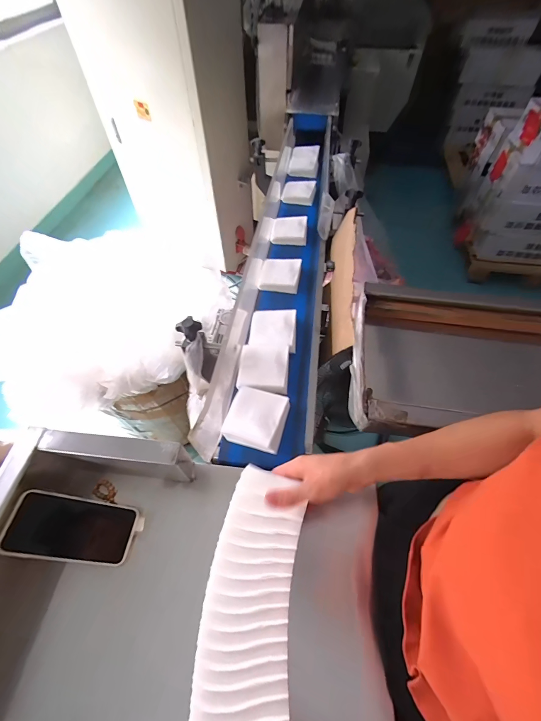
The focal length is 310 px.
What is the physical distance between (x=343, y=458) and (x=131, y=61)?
1758 mm

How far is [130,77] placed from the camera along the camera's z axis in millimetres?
1338

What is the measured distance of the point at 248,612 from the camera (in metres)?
0.335

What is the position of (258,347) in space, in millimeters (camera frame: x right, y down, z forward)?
(-24, -25, 615)

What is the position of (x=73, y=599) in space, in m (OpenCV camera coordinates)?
(-0.266, 0.322, 0.414)

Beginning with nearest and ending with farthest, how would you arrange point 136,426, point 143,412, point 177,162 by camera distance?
point 143,412
point 136,426
point 177,162

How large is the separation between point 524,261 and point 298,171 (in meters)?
1.930

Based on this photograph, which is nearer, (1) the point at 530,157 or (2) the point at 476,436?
(2) the point at 476,436

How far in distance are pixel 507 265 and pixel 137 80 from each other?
2.434 m

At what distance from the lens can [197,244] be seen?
1.875 m

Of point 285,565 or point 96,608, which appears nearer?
point 285,565

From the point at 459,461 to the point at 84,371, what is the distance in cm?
78.7

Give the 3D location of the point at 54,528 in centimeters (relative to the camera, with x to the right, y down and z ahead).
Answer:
(-28.8, 22.5, 41.1)

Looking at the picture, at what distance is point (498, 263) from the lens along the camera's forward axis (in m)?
2.150

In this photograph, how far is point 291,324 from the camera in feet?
2.150

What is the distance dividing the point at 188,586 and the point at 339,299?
0.622 metres

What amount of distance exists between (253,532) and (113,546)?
0.218 m

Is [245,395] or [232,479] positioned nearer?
[232,479]

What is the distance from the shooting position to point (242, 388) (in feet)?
1.883

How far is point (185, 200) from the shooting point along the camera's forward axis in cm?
166.6

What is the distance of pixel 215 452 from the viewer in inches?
21.08

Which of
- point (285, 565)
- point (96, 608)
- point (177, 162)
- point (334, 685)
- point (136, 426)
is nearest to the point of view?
point (285, 565)

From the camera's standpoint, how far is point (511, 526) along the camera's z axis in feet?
0.739
